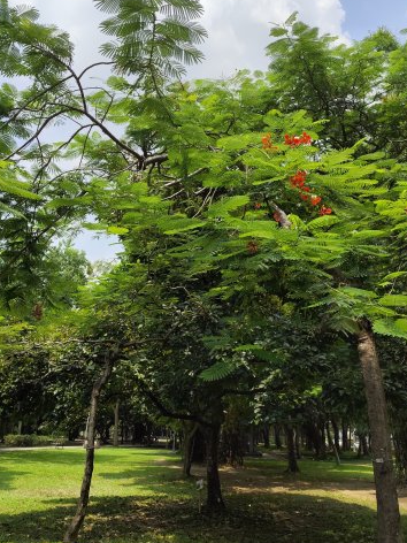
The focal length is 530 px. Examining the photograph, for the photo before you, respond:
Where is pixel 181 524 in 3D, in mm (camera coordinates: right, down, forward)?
(-486, 5408, 11479)

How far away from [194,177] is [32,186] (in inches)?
66.5

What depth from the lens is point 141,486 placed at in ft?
57.3

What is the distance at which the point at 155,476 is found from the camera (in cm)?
2025

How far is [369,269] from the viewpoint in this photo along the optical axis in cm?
504

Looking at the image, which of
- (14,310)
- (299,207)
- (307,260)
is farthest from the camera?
(14,310)

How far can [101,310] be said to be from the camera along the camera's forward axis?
387 inches

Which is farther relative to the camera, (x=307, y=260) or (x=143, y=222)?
(x=143, y=222)

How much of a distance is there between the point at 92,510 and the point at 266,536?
4270mm

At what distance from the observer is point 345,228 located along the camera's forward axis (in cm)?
453

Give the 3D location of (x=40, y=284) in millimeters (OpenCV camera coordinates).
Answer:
(-1826, 148, 5862)

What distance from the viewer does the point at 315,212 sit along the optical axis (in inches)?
192

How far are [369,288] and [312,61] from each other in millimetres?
4775

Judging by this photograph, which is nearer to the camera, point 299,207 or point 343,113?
point 299,207

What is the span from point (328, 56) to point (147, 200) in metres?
5.07

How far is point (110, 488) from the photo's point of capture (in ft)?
54.8

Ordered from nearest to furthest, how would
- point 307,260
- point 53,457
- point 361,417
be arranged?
point 307,260 → point 361,417 → point 53,457

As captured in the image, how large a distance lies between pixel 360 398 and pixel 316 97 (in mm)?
5100

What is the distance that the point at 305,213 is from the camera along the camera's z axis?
16.7 feet

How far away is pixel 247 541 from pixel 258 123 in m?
7.75

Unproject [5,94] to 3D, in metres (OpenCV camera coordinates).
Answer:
(-1.90, -1.69, 4.93)

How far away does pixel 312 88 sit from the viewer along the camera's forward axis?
28.8 feet

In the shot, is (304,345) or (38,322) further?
(38,322)
